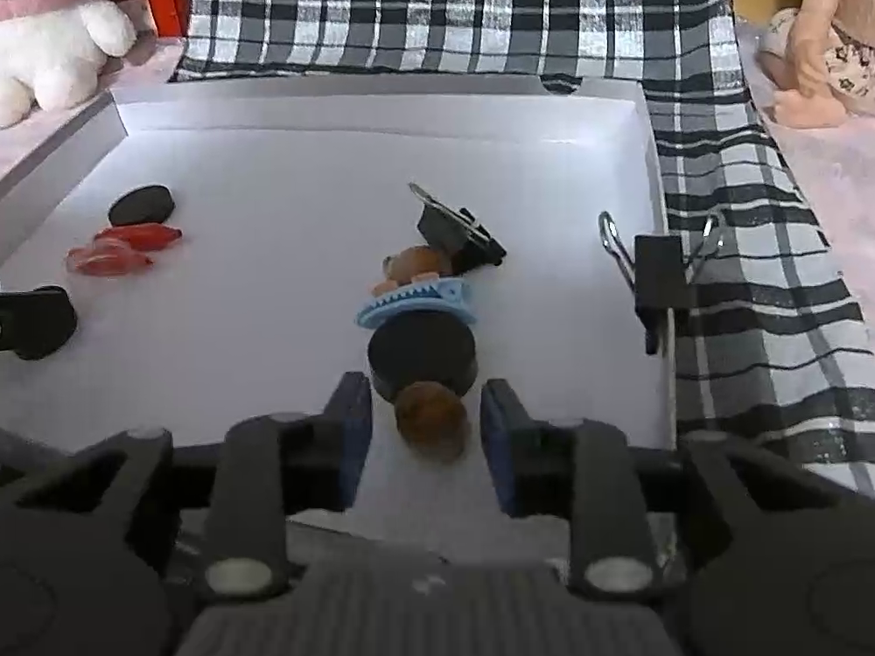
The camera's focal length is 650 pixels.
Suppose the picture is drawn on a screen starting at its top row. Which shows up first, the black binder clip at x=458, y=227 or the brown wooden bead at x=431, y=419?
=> the black binder clip
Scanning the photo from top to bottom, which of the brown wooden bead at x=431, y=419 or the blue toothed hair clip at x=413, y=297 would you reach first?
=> the blue toothed hair clip
